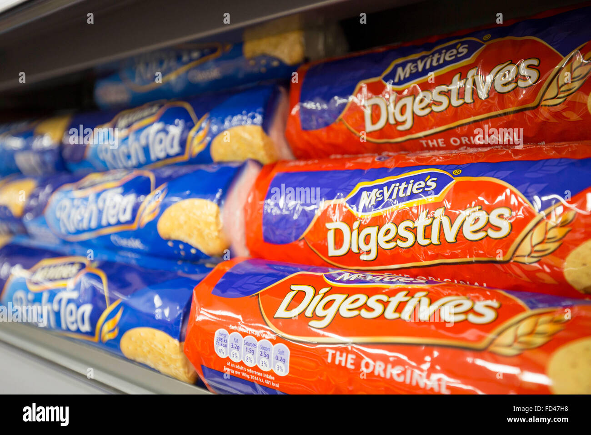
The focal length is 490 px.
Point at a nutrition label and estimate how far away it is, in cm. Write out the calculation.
Position in the image: (252, 351)
Endpoints: (213, 339), (289, 363)
Size in pixels = sqrt((289 - 213)^2 + (363 - 339)^2) = 80 px
True size ≈ 4.5 cm
Distance = focal length * true size / size in pixels = 490 * 4.5 / 80 = 27.6 cm
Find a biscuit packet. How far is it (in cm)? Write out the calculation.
Position in the image: (217, 63)
Endpoints: (94, 92), (343, 35)
Size in pixels = sqrt((343 - 94)^2 + (92 - 35)^2) = 255 px
True size ≈ 20.1 cm
Distance = focal length * true size / size in pixels = 490 * 20.1 / 255 = 38.6 cm
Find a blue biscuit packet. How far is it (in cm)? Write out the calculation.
Position in the image: (149, 210)
Endpoints: (25, 214), (242, 208)
Size in pixels = sqrt((242 - 25)^2 + (214 - 208)^2) = 217 px
True size ≈ 16.6 cm
Distance = focal length * true size / size in pixels = 490 * 16.6 / 217 = 37.5 cm
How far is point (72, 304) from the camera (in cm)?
36.9
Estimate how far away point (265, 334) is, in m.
0.27
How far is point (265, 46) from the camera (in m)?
0.36
